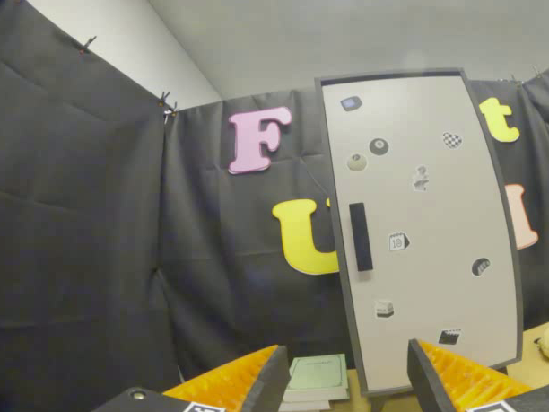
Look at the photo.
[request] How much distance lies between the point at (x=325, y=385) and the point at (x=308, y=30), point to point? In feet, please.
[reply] 9.7 ft
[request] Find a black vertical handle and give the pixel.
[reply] (x=361, y=236)
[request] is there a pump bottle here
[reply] no
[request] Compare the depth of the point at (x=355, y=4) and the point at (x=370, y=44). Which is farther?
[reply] the point at (x=370, y=44)
